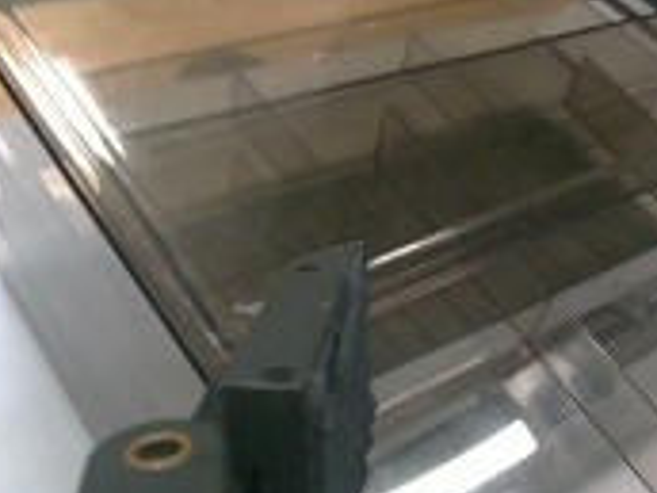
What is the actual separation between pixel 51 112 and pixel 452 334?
89 millimetres

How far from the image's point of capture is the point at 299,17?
0.834 feet

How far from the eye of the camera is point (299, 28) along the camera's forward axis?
256 mm

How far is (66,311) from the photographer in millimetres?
206

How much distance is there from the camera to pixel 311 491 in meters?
0.078

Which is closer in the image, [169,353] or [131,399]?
[169,353]

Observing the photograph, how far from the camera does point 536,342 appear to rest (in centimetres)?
18.9

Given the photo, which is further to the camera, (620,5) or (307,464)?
(620,5)

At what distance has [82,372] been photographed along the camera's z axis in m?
0.217

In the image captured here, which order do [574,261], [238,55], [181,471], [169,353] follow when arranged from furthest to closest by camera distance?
[238,55] → [574,261] → [169,353] → [181,471]

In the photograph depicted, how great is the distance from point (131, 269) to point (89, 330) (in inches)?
1.95

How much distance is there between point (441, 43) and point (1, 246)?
0.154 metres

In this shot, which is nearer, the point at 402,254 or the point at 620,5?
the point at 402,254

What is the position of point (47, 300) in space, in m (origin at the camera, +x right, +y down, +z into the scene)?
(-0.070, 0.014, 0.221)

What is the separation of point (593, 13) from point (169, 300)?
0.720 feet

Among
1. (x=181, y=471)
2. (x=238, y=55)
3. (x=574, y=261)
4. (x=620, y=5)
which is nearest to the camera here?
(x=181, y=471)

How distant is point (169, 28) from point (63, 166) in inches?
3.22

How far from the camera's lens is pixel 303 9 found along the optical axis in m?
0.254

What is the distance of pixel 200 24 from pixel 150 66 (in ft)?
0.058

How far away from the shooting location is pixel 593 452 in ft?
0.828

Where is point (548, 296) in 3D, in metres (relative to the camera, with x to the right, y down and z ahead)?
(0.048, 0.011, 0.175)

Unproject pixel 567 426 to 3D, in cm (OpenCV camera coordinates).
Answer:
(7.7, 5.8, 25.8)

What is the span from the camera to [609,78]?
0.252 m
